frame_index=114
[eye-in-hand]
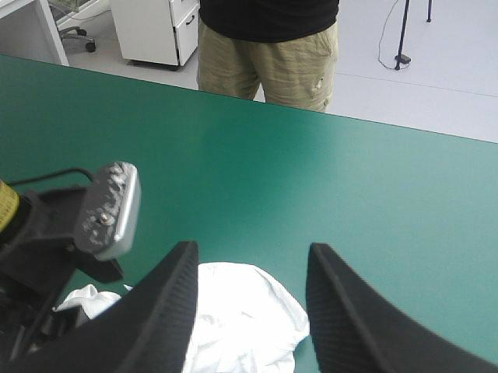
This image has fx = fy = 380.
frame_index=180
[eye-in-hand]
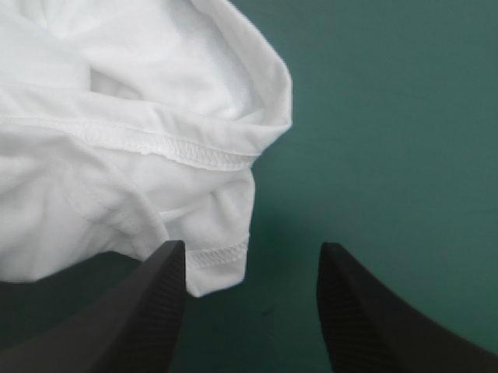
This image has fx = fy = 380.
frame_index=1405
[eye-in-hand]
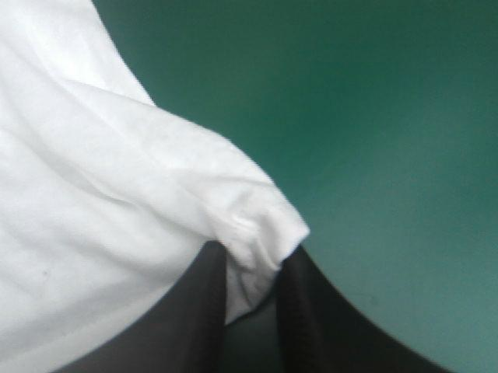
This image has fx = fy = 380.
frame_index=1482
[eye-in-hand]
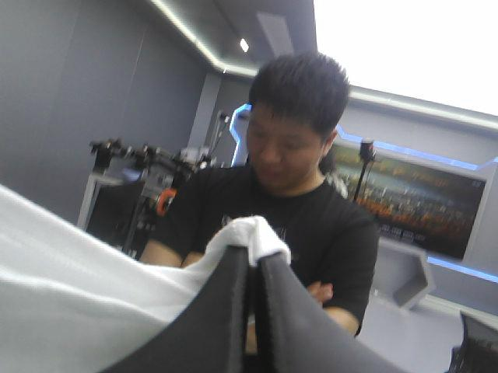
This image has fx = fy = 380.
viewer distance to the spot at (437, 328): 385.9 cm
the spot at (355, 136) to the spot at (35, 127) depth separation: 153.3 cm
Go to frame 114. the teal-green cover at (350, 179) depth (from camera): 63.0 cm
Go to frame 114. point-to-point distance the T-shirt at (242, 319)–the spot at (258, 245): 10.8 cm
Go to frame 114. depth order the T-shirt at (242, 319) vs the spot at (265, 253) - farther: the spot at (265, 253)
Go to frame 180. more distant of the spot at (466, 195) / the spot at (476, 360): the spot at (466, 195)
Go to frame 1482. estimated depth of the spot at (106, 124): 379.6 cm
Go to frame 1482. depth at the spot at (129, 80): 394.9 cm
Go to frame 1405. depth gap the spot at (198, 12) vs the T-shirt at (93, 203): 4.3 cm
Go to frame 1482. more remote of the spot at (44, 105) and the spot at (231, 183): the spot at (44, 105)
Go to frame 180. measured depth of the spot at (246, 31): 16.0 cm
